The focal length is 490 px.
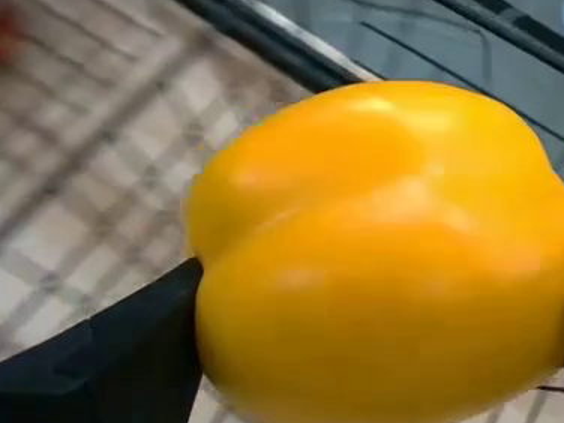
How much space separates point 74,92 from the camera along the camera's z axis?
0.35 meters

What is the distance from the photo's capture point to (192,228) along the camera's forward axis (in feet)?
0.34

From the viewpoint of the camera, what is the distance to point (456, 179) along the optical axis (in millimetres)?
85

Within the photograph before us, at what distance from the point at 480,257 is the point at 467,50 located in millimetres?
1460

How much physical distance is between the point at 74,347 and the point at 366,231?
0.05m

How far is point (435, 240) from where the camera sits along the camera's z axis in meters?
0.08

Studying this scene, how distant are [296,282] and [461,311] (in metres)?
0.03

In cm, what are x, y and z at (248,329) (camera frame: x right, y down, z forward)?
(-0.5, 2.0, 8.6)

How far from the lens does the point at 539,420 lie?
0.863ft

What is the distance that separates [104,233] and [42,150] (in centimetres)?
7.2

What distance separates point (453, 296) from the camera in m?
0.08

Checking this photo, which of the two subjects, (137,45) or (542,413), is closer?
(542,413)

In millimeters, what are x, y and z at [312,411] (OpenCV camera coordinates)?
(6, 37, 90)

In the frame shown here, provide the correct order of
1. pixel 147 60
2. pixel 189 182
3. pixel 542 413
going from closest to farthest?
1. pixel 542 413
2. pixel 189 182
3. pixel 147 60

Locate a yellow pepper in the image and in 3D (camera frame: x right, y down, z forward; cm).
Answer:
[386,257], at (1.7, 0.7, 7.9)

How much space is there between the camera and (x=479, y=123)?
93 mm

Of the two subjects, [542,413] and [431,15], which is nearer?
[542,413]

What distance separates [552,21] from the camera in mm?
1425
